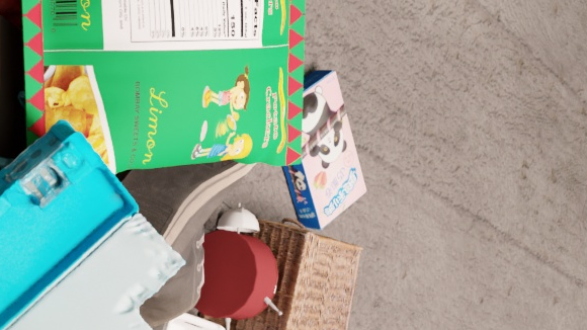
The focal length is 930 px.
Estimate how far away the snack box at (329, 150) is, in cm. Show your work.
Edge pixels: (307, 72), (342, 212)
True size ≈ 15.7 cm
Size in pixels = √((342 − 307)² + (212 − 72)²) = 144 px
Distance from the camera = focal length × true size ÷ size in pixels = 930 × 15.7 ÷ 144 = 101.4 cm
